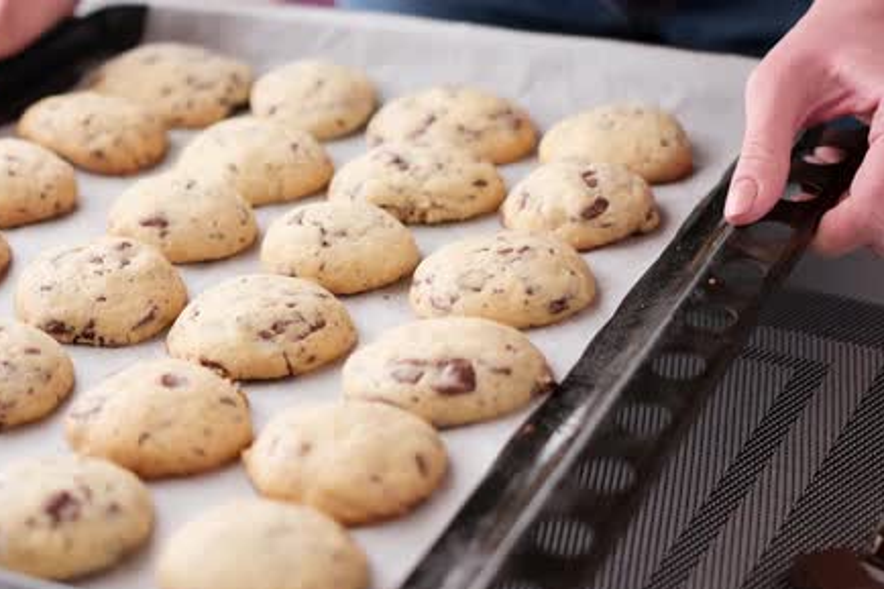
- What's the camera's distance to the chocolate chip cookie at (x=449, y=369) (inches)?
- Its depth is about 24.8 inches.
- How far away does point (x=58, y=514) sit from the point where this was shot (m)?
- Maybe 0.569 metres.
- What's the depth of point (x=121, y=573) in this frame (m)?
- Around 0.574 metres.
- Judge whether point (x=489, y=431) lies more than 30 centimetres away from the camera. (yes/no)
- Yes
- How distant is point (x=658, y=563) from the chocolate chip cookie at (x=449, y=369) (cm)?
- 8.4 centimetres or so.
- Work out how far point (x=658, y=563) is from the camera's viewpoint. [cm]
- Approximately 60.9 centimetres.
